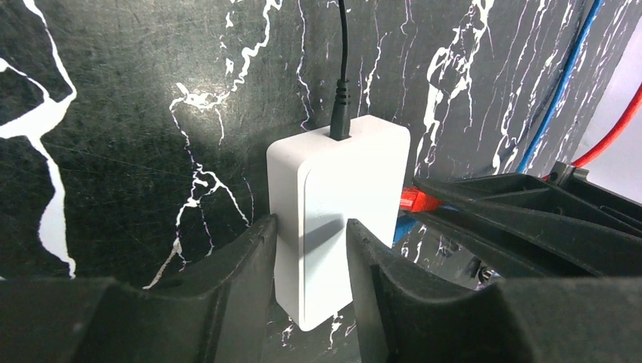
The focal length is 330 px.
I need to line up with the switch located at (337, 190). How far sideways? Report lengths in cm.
right: 1.2
